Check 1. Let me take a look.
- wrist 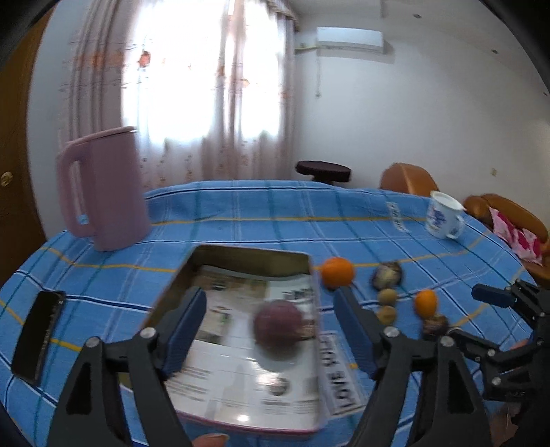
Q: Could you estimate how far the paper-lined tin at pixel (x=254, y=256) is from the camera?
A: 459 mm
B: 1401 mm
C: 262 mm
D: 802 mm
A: C
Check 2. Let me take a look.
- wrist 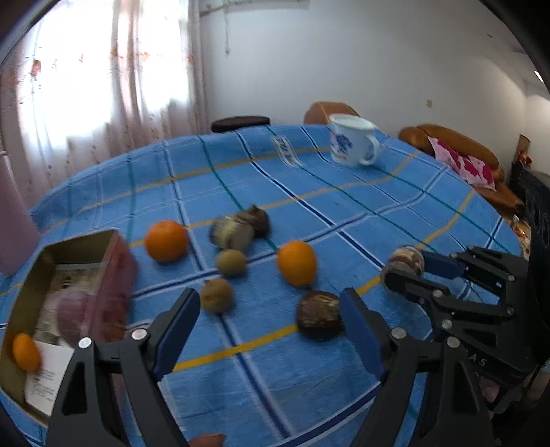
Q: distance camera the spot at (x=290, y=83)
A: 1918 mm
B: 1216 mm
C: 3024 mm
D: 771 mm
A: A
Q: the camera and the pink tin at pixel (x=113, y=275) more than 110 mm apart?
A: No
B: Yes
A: B
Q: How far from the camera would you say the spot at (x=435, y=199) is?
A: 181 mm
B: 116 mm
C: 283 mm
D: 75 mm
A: C
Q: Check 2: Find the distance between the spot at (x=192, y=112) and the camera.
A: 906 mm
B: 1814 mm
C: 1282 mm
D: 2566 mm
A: B
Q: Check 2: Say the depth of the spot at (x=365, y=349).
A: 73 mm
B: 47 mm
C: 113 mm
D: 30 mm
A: A
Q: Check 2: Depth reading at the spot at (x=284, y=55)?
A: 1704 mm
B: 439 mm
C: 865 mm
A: A
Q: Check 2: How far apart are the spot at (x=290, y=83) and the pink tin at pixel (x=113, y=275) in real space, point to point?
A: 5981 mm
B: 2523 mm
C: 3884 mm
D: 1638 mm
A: B
